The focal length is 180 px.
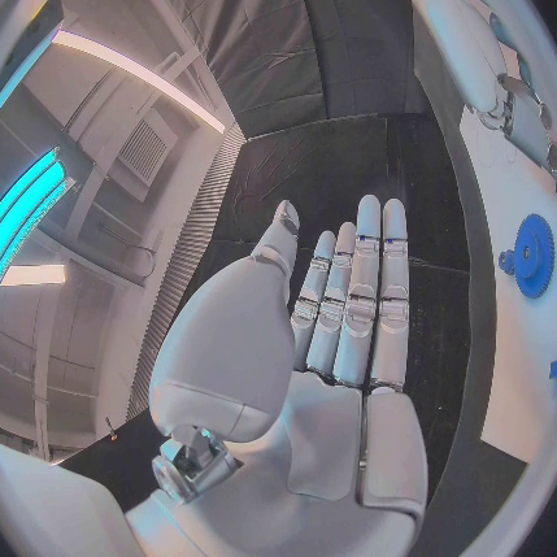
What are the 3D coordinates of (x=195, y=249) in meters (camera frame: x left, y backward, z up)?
(0.583, -1.146, 0.159)

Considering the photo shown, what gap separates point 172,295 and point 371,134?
1580 mm

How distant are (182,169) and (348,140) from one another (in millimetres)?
1804

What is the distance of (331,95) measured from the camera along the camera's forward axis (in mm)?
946

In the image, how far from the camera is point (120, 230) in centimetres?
134.3

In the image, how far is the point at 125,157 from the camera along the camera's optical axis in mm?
1216

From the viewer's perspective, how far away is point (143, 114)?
114.7 cm

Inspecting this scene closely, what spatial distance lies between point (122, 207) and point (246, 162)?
1.387 metres

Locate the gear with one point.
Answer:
[532, 257]

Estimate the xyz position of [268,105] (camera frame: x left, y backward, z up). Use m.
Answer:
(0.065, -1.049, 1.013)

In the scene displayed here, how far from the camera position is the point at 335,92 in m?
0.925

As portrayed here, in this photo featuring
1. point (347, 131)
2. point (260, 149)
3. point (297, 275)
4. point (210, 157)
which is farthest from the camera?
point (210, 157)

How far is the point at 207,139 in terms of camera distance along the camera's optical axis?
1785 mm

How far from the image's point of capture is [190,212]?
1365mm

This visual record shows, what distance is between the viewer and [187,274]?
3.612 ft

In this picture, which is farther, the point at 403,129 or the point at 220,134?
the point at 220,134

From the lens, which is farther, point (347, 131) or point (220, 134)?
point (220, 134)

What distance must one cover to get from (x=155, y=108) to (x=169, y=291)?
1.797m
